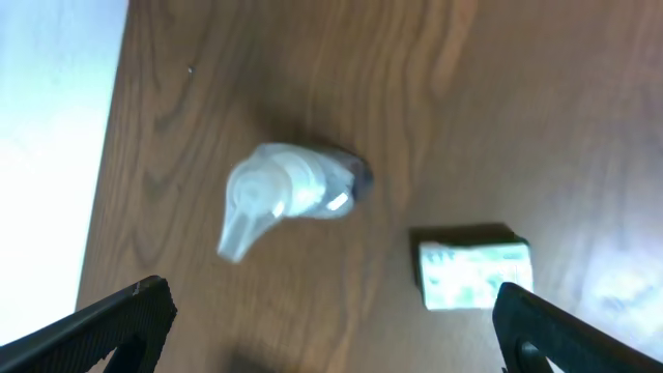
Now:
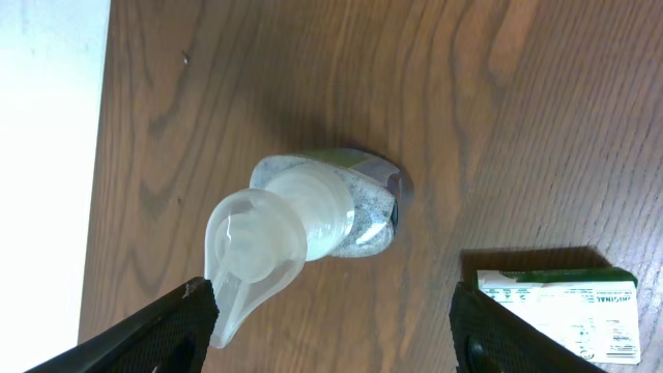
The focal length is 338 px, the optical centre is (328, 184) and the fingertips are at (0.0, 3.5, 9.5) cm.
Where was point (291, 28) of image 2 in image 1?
[281, 48]
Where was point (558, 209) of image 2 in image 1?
[481, 195]
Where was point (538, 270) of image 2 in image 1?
[463, 239]
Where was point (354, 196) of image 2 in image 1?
[326, 173]
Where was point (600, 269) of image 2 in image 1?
[506, 237]
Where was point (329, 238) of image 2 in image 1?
[308, 198]
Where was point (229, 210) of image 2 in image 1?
[245, 170]
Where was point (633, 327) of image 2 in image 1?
[528, 278]
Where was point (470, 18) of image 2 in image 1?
[418, 48]
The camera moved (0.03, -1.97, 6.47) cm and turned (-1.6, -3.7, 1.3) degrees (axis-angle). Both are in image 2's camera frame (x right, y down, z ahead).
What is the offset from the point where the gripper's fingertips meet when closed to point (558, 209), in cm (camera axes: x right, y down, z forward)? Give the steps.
In image 1: (481, 195)
Lens distortion: small
Corrected for the turn = (481, 195) rotated by (1.6, 3.7, -1.3) degrees = (508, 182)
Parallax in x = 508 - 558 = -50 px
Pixels from centre = 508 - 328 = 180 px
Depth = (focal length * move right - pixels from centre * move ahead) / parallax = (338 * 0.03 - 180 * 6.47) / (-50) = (10.14 - 1164.6) / (-50) = -1154.46 / (-50) = 23.1 cm
Right of the camera: about 16.0 cm
Down from the camera: about 1.7 cm
From the fingertips = (right, down, depth) - fingertips = (16.0, 1.7, 23.1) - (0.0, 3.5, 9.5) = (16.0, -1.8, 13.6) cm
Would closing now pinch that exact spot? no
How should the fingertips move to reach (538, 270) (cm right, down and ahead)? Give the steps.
In image 1: (463, 239)
Lens distortion: small
Corrected for the turn = (463, 239) rotated by (1.6, 3.7, -1.3) degrees = (490, 227)
Parallax in x = 490 - 538 = -48 px
Pixels from centre = 490 - 328 = 162 px
Depth = (focal length * move right - pixels from centre * move ahead) / parallax = (338 * 0.03 - 162 * 6.47) / (-48) = (10.14 - 1048.14) / (-48) = -1038 / (-48) = 21.6 cm
Right of the camera = (x - centre x) * depth / focal length = (538 - 328) * 21.6 / 338 = 13.4 cm
Down from the camera = (y - centre y) * depth / focal length = (270 - 184) * 21.6 / 338 = 5.5 cm
From the fingertips = (right, down, depth) - fingertips = (13.4, 5.5, 21.6) - (0.0, 3.5, 9.5) = (13.4, 2.0, 12.1) cm
Would closing now pinch that exact spot? no
